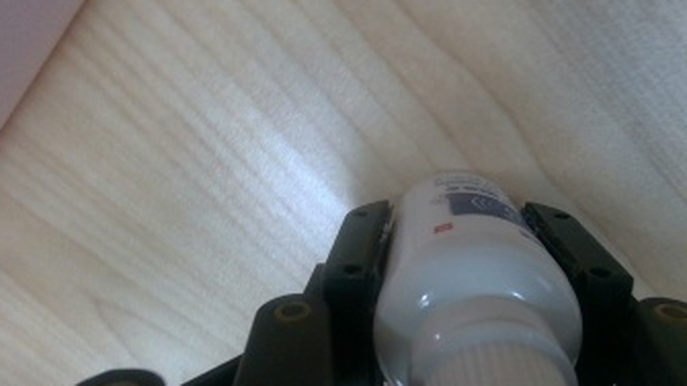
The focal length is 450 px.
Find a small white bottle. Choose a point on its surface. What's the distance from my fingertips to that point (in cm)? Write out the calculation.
Where the fingertips would meet: at (446, 245), depth ≈ 11.2 cm
Small white bottle: at (476, 325), depth ≈ 6.1 cm
Forward = object depth − fingertip depth = 6.1 − 11.2 = -5.1 cm
Right of the fingertips ≈ 0.0 cm
Down from the fingertips ≈ 0.8 cm
Straight-line distance = √(forward² + right² + down²) = √((-5.1)² + 0.0² + 0.8²) = 5.2 cm
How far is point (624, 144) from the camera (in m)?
0.104
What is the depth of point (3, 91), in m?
0.104
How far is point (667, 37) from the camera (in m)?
0.097
